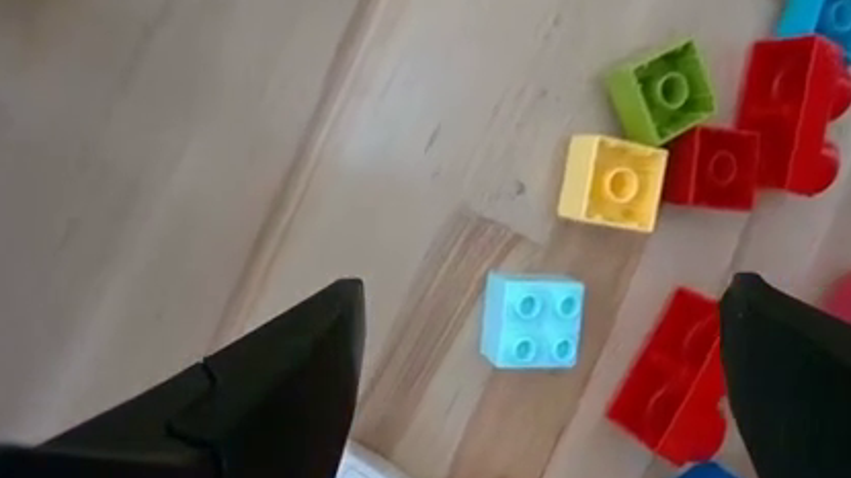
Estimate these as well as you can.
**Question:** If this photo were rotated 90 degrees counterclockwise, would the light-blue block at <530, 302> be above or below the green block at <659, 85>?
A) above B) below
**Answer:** B

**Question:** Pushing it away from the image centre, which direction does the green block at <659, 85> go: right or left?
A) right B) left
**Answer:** A

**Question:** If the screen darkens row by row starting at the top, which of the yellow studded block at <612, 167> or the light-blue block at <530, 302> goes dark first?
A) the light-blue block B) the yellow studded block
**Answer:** B

